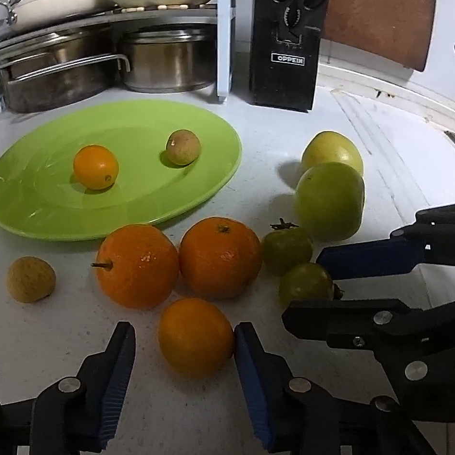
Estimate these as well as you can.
1. The brownish fruit at 182,147 — how wide is it in reality? A rough figure will do. Spell it out.
Three centimetres
2. Tell me the distance from the viewpoint to the brownish fruit at 182,147. A rough figure will do. Spell it out.
Twenty-two centimetres
3. Report the depth value at the green plate. A rough figure will do. Spell it out.
Eighteen centimetres
4. What is the Euclidean distance between the green plate at 28,215 and the small brown lychee-like fruit at 31,279? A rough figure will do. Spell it out.
Six centimetres
